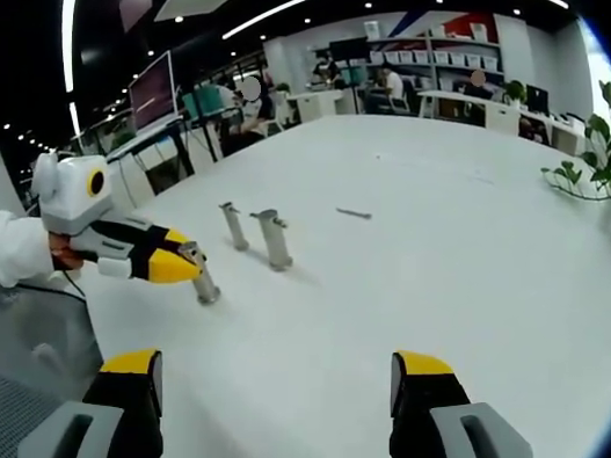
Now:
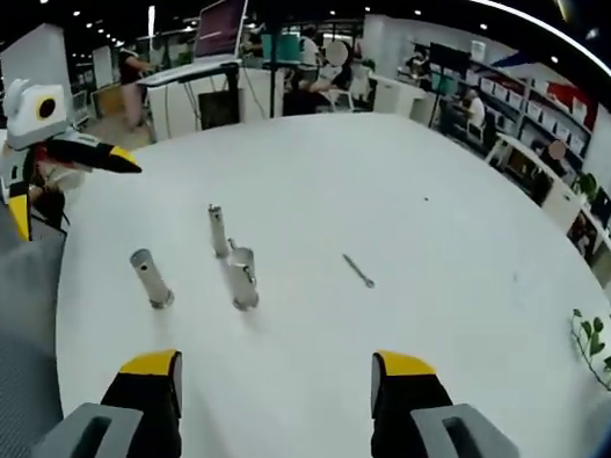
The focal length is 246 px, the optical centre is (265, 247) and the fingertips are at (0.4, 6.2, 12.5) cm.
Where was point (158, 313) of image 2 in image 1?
[212, 307]
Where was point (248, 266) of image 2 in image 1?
[273, 217]
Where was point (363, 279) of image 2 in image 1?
[361, 216]
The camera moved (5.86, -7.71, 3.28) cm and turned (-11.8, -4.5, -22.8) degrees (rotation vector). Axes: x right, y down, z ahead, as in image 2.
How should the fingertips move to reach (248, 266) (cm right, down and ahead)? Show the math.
Match in image 1: (273, 217)
Lens distortion: small
Without the rotation = (273, 217) rotated by (11.8, 4.5, 22.8) degrees = (315, 174)
Parallax in y = 174 - 266 = -92 px
Pixels from centre = 174 - 247 = -73 px
Depth = (focal length × move down - pixels from centre × move ahead) / parallax = (246 × (-7.71) - (-73) × 3.28) / (-92) = (-1896.66 - (-239.44)) / (-92) = -1657.22 / (-92) = 18.0 cm
Right of the camera = (x - centre x) × depth / focal length = (248 - 265) × 18.0 / 246 = -1.2 cm
Down from the camera = (y - centre y) × depth / focal length = (266 - 247) × 18.0 / 246 = 1.4 cm
From the fingertips = (right, down, depth) - fingertips = (-1.2, 1.4, 18.0) - (0.4, 6.2, 12.5) = (-1.6, -4.8, 5.5) cm
Is that point where the fingertips would close? no
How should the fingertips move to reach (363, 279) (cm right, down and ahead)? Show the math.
Match in image 1: (361, 216)
Lens distortion: small
Without the rotation = (361, 216) rotated by (11.8, 4.5, 22.8) degrees = (402, 209)
Parallax in y = 209 - 279 = -70 px
Pixels from centre = 209 - 247 = -38 px
Depth = (focal length × move down - pixels from centre × move ahead) / parallax = (246 × (-7.71) - (-38) × 3.28) / (-70) = (-1896.66 - (-124.64)) / (-70) = -1772.02 / (-70) = 25.3 cm
Right of the camera ≈ 10.8 cm
Down from the camera ≈ 3.5 cm
From the fingertips = (right, down, depth) - fingertips = (10.8, 3.5, 25.3) - (0.4, 6.2, 12.5) = (10.4, -2.7, 12.8) cm
Is that point where the fingertips would close? no
